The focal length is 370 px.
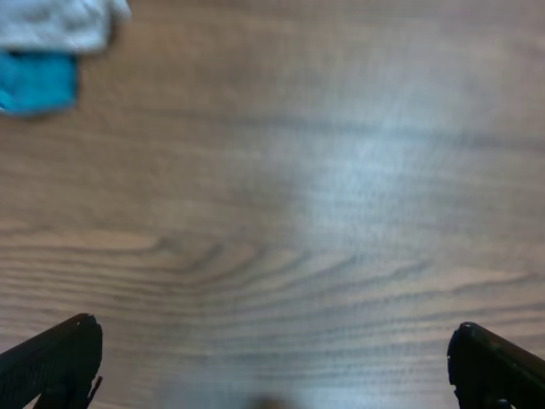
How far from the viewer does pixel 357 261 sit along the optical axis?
9.90 inches

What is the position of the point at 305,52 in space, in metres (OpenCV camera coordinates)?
(0.023, -0.105, 0.255)

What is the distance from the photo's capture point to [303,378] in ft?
0.827

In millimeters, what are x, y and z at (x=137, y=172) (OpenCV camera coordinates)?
(-94, -23, 260)

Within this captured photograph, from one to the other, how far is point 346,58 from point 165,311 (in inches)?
8.52

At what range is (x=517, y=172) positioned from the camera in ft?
0.810

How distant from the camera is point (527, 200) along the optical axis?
0.246 meters

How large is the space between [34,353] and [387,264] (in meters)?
0.219

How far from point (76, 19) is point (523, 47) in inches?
11.57

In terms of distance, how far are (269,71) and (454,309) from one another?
0.207 m

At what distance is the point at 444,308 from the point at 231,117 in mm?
197

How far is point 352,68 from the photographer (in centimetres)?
25.4

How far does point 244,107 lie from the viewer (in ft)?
0.843

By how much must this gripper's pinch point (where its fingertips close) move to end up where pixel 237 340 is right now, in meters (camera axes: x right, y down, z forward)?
(-0.024, 0.060, 0.160)

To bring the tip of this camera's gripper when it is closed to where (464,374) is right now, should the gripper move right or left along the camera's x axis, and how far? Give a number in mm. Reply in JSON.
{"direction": "right", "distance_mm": 46}

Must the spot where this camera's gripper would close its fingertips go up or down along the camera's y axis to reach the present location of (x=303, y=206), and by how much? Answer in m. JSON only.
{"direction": "up", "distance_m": 0.033}

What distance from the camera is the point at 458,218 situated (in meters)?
0.248

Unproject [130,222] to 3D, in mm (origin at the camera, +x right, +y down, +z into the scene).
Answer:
(-100, 12, 260)

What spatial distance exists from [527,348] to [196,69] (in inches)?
11.68

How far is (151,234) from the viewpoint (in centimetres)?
25.9

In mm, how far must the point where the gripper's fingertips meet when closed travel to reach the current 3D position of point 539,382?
56

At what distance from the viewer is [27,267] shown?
0.864ft
